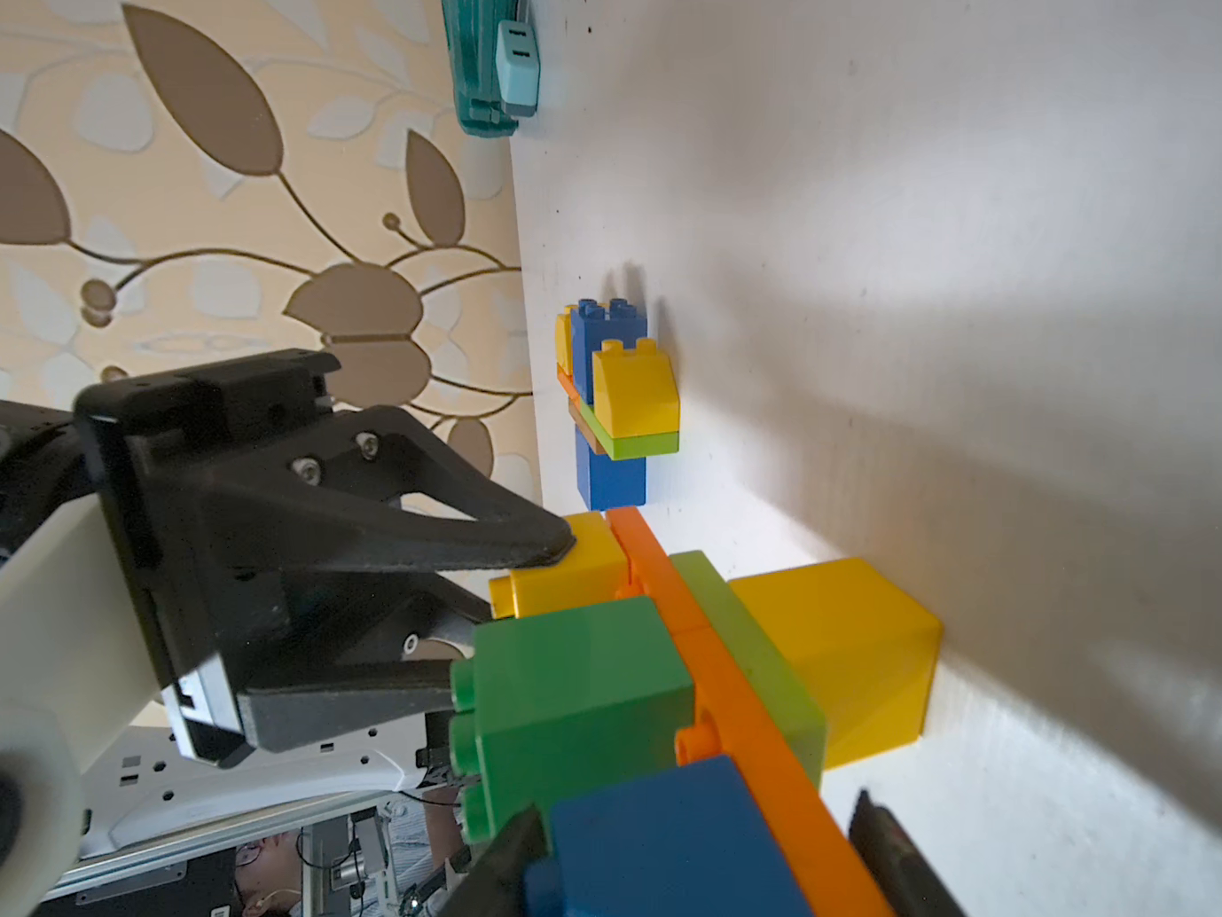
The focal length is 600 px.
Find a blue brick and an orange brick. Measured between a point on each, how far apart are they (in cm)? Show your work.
Blue brick: pixel (596, 322), depth ≈ 25.7 cm
Orange brick: pixel (732, 728), depth ≈ 9.4 cm
Offset in the image plane ≈ 11.8 cm
Depth offset = 25.7 - 9.4 = 16.3 cm
Distance = √(offset in the image plane² + depth offset²) = √(11.8² + 16.3²) = 20.1 cm
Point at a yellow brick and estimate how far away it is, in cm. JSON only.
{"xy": [856, 636], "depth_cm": 12.2}
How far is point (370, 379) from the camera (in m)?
0.69
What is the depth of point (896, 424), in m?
0.12
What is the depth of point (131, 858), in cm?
38.2
